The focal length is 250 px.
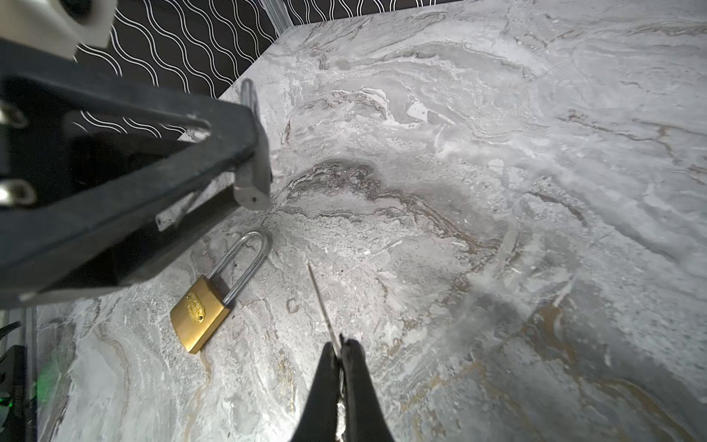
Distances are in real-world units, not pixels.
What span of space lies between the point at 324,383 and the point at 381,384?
11.1 cm

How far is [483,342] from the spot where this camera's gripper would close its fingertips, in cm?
10.9

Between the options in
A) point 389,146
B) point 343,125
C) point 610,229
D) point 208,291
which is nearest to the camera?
point 610,229

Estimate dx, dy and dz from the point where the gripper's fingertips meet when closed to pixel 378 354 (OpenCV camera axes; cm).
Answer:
(2.7, 4.0, 7.6)

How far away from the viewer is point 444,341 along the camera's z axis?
0.160m

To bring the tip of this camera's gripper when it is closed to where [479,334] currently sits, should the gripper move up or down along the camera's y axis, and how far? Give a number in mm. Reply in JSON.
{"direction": "down", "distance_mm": 20}

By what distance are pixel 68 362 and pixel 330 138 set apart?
0.395m

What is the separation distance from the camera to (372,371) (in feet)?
0.546

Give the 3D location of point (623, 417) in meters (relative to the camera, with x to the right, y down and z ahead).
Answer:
(0.135, 0.090, 0.118)

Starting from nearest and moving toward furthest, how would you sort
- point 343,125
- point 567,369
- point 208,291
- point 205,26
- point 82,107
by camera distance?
point 82,107, point 567,369, point 208,291, point 343,125, point 205,26

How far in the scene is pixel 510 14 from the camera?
0.306m

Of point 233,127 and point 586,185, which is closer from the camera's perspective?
point 233,127

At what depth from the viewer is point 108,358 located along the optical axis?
0.873 feet

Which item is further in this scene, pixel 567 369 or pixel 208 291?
pixel 208 291

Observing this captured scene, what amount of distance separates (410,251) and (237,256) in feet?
0.605

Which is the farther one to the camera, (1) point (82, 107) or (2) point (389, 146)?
(2) point (389, 146)

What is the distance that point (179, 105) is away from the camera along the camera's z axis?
0.082m

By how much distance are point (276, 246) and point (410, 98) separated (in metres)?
0.224

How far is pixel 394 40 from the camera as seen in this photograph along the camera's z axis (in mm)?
383

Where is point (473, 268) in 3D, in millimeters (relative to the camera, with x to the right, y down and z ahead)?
(94, 36, 175)

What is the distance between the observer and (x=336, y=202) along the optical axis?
257 mm

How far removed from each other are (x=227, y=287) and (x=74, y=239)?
20.5 centimetres

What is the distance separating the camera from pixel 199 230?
114 mm

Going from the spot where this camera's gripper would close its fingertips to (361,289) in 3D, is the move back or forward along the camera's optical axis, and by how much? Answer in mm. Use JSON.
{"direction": "forward", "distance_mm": 105}

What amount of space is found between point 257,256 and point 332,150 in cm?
14.5

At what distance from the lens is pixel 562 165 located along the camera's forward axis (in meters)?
0.188

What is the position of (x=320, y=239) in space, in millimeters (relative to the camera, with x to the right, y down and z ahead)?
(-20, 22, 241)
